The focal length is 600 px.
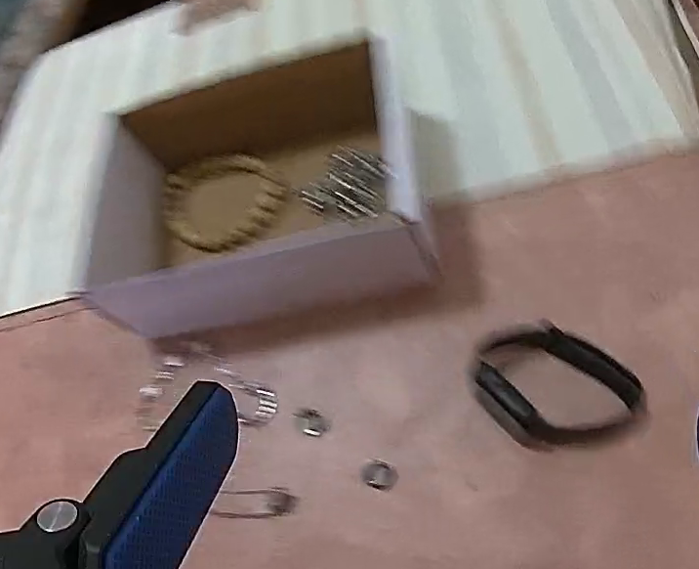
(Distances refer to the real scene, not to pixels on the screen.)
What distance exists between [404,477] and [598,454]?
9.1cm

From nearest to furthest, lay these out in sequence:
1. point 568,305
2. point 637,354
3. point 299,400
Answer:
point 637,354 → point 568,305 → point 299,400

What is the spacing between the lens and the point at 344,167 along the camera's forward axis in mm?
353

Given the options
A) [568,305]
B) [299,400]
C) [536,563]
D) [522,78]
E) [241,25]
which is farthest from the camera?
[241,25]

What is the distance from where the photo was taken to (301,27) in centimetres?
42.7

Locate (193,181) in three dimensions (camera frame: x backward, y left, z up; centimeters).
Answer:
(-38.7, 10.5, 6.5)

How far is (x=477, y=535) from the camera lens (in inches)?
9.96

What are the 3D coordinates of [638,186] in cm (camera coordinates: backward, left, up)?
(-29.4, -15.5, 5.2)

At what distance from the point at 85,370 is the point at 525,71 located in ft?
1.106

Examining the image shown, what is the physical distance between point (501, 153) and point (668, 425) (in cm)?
17.6

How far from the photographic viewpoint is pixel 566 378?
10.54 inches

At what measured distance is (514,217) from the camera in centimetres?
31.0

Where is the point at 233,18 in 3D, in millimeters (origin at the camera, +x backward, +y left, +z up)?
(-460, 103, 215)

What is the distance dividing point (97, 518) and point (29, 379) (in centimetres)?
35.1

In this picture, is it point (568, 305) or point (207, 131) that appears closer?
point (568, 305)

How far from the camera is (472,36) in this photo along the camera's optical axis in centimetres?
37.2

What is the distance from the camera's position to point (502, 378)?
0.878 feet

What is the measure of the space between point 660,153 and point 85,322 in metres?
0.371

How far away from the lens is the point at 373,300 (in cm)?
31.6

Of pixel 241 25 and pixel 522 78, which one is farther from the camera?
pixel 241 25

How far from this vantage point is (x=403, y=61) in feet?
1.248

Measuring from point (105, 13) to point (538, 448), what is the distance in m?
1.549

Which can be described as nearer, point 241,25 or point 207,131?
point 207,131
